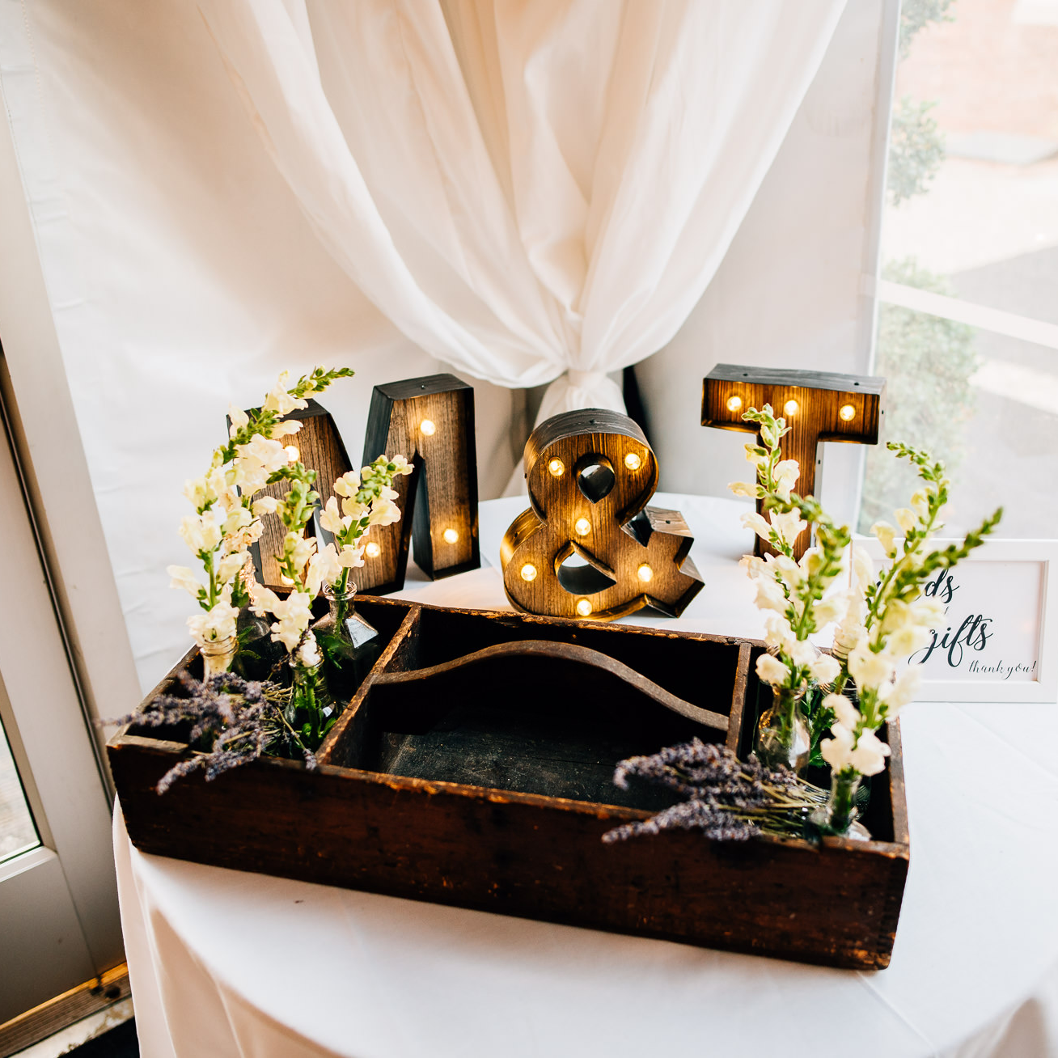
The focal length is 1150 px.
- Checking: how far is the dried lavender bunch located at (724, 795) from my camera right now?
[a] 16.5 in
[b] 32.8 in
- b
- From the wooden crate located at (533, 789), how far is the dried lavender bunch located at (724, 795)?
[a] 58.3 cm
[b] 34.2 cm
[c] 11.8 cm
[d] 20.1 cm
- d
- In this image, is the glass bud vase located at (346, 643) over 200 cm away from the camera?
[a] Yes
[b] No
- b
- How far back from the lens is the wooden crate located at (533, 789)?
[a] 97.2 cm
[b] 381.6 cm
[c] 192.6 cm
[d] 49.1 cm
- a
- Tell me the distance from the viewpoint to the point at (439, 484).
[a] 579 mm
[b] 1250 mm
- b
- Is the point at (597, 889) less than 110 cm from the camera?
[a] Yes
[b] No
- a
